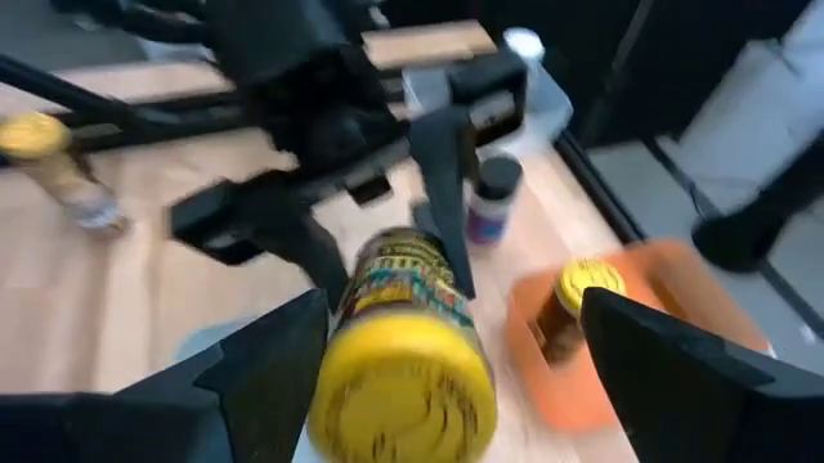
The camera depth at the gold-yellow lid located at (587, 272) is 314 mm.
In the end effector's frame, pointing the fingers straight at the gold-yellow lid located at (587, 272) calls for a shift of 121 mm to the right and 82 mm down.
